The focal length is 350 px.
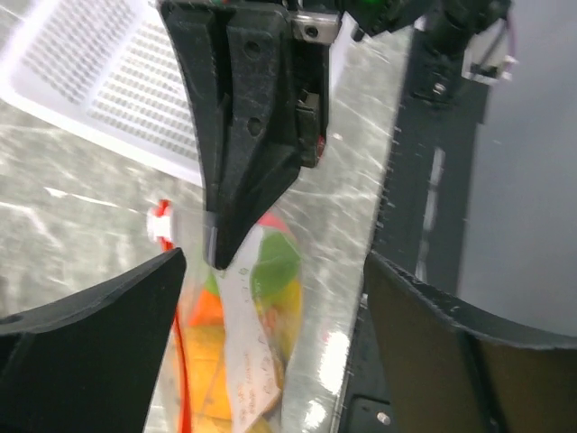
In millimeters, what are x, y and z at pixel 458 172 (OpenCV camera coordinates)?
(236, -63, 483)

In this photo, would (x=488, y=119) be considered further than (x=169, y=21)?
Yes

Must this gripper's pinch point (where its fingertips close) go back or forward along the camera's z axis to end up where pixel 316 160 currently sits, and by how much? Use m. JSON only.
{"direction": "forward", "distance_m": 0.065}

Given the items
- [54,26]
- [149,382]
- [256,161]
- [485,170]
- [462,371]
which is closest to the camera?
[462,371]

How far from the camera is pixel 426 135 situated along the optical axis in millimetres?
494

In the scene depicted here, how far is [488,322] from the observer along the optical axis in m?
0.08

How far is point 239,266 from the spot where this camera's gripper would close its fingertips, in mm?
94

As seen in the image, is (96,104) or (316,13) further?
(96,104)

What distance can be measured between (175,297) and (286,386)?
335mm

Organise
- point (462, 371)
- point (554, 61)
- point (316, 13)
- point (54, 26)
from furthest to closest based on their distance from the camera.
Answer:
point (554, 61)
point (54, 26)
point (316, 13)
point (462, 371)

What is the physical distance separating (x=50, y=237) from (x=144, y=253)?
12.3cm

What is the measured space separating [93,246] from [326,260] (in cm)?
29.8

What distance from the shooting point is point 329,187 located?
476mm

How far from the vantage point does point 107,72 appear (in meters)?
0.50

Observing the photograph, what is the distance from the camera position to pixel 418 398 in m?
0.09

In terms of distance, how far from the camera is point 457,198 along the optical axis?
1.557ft

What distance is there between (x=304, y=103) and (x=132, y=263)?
1.152 ft

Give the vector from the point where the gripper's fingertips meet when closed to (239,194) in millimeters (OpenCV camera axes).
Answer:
(-18, -30, 24)

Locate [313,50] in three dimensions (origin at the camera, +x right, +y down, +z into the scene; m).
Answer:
(0.012, -0.079, 0.165)

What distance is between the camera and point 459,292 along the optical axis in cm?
44.7

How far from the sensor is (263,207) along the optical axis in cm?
20.5

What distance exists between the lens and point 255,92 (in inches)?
5.96

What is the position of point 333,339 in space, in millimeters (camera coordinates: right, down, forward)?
(56, 149, 433)

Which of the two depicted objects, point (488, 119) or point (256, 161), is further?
point (488, 119)

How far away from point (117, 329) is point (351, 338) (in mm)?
382

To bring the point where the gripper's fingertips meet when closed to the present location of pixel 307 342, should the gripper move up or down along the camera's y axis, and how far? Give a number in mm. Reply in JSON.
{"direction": "down", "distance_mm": 133}

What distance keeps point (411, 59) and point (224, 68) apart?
1.486ft
